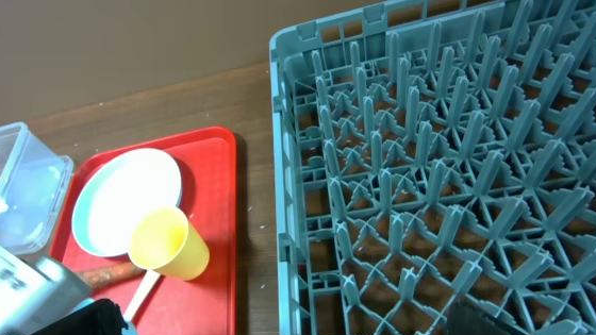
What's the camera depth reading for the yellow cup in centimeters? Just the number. 41.7
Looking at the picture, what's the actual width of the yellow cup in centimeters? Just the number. 9.2
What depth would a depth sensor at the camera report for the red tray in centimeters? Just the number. 42.1
